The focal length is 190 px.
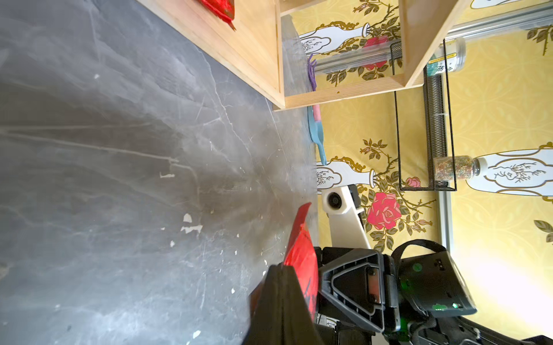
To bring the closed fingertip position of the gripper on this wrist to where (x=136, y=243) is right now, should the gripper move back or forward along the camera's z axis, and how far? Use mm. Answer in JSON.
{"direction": "forward", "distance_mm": 32}

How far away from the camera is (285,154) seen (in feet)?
1.35

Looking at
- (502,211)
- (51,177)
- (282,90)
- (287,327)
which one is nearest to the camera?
(287,327)

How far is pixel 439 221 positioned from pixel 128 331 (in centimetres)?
82.3

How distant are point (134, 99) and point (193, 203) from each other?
0.09 m

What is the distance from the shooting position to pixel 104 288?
11.0 cm

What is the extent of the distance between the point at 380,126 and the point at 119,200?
79.0 centimetres

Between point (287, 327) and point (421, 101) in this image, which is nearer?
point (287, 327)

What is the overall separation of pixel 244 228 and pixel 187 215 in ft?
0.32

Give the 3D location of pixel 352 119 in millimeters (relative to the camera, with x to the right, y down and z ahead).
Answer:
(296, -178, 760)

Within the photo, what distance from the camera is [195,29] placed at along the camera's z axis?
0.501 ft

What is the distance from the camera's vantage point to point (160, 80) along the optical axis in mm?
149

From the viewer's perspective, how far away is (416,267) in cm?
24.3

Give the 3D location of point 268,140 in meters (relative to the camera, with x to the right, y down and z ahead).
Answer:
(-0.016, -0.043, 0.332)

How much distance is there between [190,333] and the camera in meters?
0.16

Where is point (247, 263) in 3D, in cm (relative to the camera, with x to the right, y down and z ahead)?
(-3.9, 11.8, 25.3)

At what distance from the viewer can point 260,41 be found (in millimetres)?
274

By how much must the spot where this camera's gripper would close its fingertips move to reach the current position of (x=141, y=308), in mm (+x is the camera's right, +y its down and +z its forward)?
(-91, 38, 33)

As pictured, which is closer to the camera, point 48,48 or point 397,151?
point 48,48

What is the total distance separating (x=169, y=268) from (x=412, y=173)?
770 millimetres

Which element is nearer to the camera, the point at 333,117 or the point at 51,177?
the point at 51,177

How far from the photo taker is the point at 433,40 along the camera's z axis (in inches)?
6.88

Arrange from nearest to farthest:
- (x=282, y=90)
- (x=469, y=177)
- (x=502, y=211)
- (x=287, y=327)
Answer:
(x=287, y=327)
(x=282, y=90)
(x=469, y=177)
(x=502, y=211)

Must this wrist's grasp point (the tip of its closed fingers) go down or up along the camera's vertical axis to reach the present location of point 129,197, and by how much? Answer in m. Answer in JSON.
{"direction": "up", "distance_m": 0.032}

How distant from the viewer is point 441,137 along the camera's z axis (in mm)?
593

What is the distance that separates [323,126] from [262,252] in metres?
0.61

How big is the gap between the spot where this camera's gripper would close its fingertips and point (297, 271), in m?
0.03
